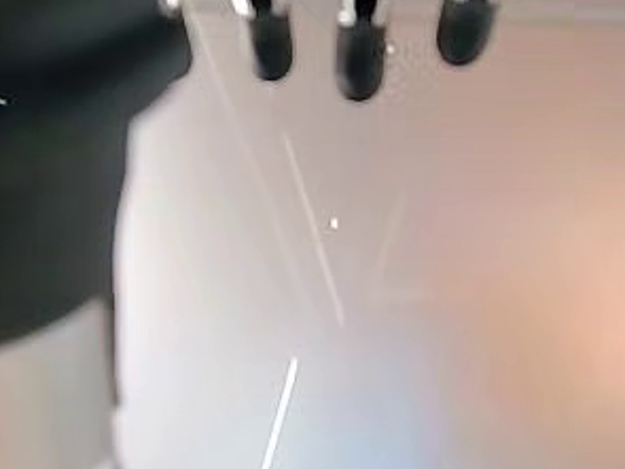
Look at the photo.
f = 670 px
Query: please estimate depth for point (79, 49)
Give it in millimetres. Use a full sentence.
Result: Point (79, 49) has a depth from the camera of 62 millimetres.
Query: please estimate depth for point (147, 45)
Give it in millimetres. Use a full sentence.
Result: Point (147, 45) has a depth from the camera of 67 millimetres.
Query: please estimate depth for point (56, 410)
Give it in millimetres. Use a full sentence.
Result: Point (56, 410) has a depth from the camera of 80 millimetres.
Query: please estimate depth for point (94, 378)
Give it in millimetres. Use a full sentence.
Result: Point (94, 378) has a depth from the camera of 84 millimetres.
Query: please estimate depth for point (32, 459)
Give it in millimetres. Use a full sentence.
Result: Point (32, 459) has a depth from the camera of 81 millimetres.
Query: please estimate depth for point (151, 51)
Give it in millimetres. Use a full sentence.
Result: Point (151, 51) has a depth from the camera of 67 millimetres.
